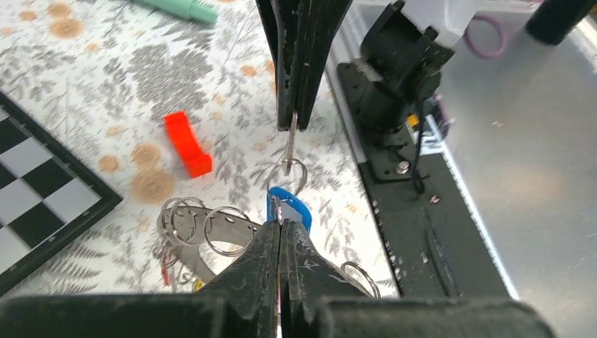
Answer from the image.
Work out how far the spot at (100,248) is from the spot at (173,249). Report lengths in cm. 6.9 cm
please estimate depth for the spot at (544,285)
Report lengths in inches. 16.5 in
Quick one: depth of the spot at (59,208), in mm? 349 mm
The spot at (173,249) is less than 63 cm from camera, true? Yes
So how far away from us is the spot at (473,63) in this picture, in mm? 628 mm
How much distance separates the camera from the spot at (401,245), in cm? 41.6 cm
